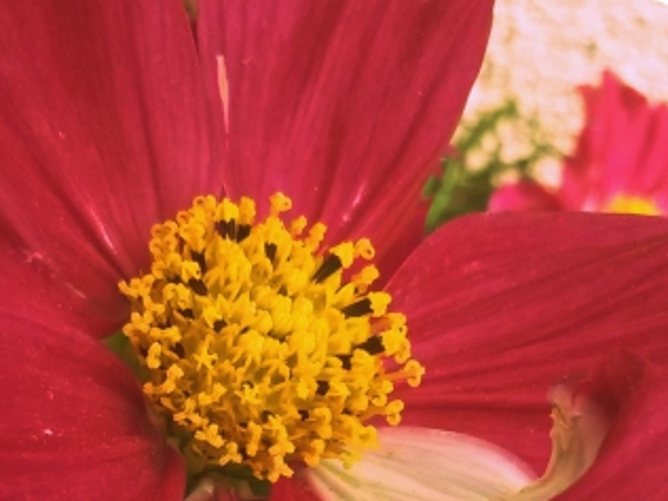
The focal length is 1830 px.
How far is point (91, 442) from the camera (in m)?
0.091
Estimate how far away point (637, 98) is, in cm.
13.3
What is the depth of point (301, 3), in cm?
10.6
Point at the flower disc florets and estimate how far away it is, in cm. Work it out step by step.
Position in the image: (265, 339)
Edges: (153, 237), (375, 440)
Span in pixels = √((375 - 153)² + (440 - 237)²) = 301 px
Actual span ≈ 1.6 cm
Depth = focal length · actual span / span in pixels = 1830 · 1.6 / 301 = 9.7 cm
